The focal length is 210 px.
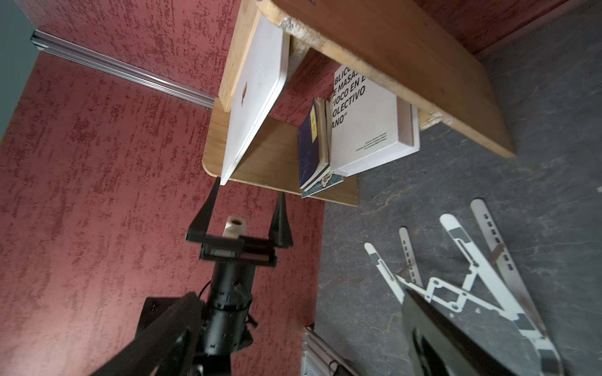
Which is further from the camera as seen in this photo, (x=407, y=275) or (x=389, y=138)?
(x=407, y=275)

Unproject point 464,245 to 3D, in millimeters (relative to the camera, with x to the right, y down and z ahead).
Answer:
(258, 86, 324)

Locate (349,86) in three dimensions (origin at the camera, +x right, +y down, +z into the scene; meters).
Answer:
(0.101, -0.182, 0.412)

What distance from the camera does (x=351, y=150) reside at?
0.368 m

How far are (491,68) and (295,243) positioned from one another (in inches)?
29.35

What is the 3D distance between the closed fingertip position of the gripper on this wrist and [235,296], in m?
0.213

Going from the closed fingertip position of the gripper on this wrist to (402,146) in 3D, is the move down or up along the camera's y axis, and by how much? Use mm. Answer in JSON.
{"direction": "up", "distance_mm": 101}

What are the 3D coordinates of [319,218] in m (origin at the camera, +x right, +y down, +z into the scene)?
(0.097, 0.133, 0.928)

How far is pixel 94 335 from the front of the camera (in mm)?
605

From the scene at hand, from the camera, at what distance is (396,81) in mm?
231

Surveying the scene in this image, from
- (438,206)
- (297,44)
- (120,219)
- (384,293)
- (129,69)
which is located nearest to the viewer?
(297,44)

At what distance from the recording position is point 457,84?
32.2 centimetres

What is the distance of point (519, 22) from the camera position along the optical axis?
38.1cm

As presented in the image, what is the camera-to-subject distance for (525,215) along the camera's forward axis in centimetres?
34.8

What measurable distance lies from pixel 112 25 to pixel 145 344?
0.830 metres

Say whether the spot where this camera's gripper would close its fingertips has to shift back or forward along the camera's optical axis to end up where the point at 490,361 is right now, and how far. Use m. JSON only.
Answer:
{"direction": "back", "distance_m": 0.038}

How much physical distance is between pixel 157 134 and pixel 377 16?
0.785 m

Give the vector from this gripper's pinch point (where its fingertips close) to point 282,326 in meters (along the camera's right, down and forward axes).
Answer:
(-0.058, 0.451, 0.714)

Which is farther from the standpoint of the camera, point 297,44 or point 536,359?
point 536,359

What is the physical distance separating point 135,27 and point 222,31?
24.8cm

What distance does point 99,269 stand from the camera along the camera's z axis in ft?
2.082

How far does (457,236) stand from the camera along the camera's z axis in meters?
0.326

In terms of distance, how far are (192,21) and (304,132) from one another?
384mm

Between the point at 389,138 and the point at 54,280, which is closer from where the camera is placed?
the point at 389,138

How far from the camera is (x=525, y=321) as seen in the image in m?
0.296

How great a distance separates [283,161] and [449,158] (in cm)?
38.1

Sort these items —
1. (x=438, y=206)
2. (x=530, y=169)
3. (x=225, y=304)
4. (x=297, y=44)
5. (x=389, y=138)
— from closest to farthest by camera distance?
(x=297, y=44) < (x=225, y=304) < (x=389, y=138) < (x=530, y=169) < (x=438, y=206)
